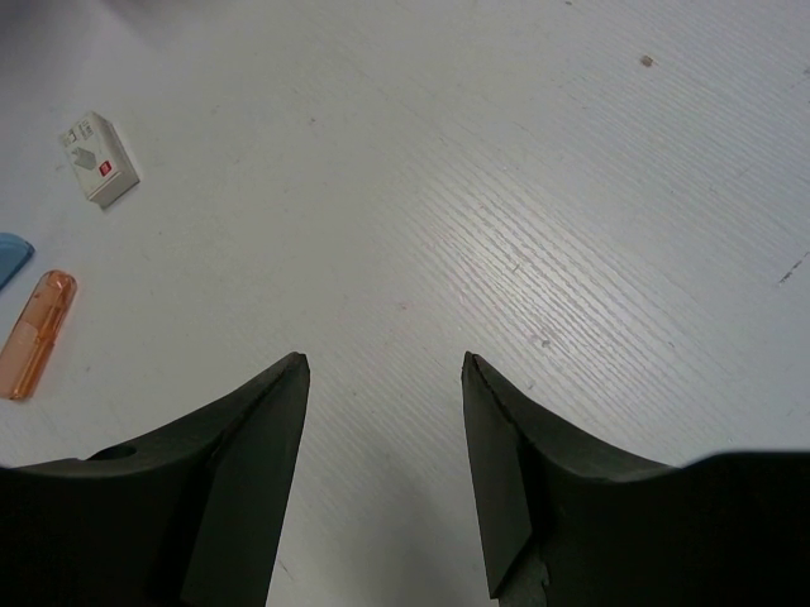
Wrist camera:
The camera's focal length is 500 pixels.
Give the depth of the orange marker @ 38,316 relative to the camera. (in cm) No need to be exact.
~31 centimeters.

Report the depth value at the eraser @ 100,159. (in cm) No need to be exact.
~31 centimeters.

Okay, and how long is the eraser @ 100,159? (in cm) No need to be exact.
~6 centimeters.

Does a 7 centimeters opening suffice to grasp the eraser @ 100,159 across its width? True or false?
True.

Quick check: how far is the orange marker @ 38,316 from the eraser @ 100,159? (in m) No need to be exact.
~0.11 meters.

